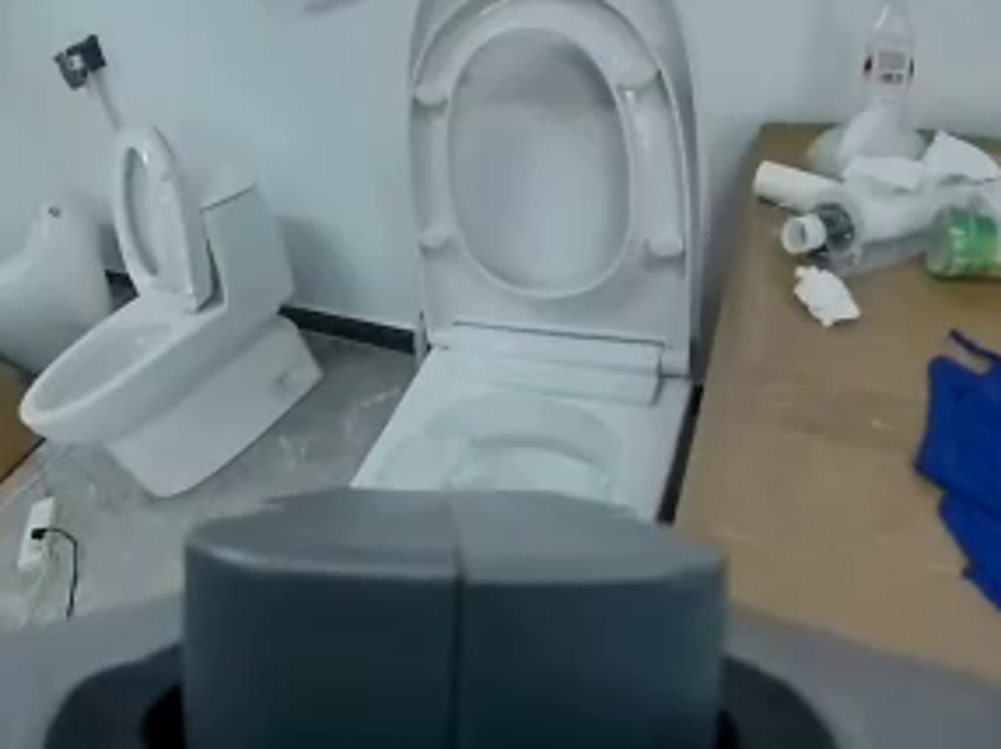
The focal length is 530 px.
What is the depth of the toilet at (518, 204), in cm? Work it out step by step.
True size ≈ 36.2 cm
Endpoints: (413, 191), (694, 227)
Size in pixels = √((694 − 413)² + (227 − 191)²) = 283 px
Depth = focal length × true size ÷ size in pixels = 530 × 36.2 ÷ 283 = 67.8 cm
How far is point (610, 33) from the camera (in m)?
0.506
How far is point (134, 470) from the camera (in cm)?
124.5
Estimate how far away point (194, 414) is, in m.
1.270
